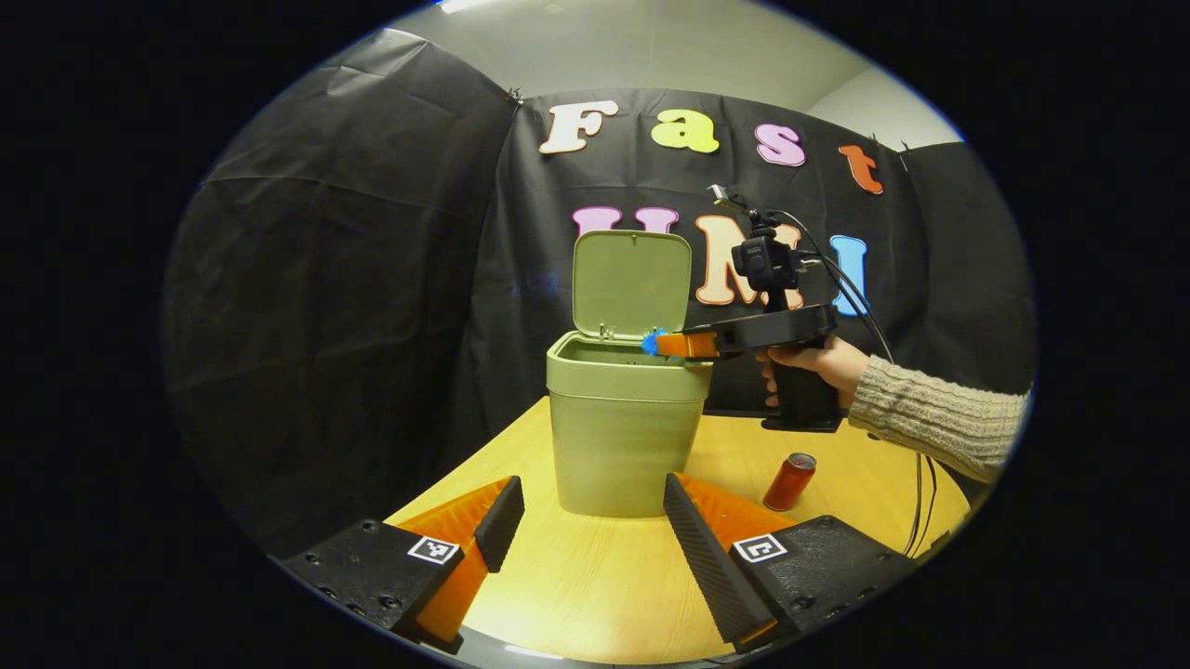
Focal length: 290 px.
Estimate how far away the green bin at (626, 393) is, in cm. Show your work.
Real span ≈ 18.4 cm
Opposite edges: (547, 373), (710, 373)
Span in the image = 710 − 547 = 163 px
Distance = focal length × real span ÷ span in the image = 290 × 18.4 ÷ 163 = 32.7 cm
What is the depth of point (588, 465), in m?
0.343
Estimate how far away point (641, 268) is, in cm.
43.8
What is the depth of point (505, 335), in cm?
93.3
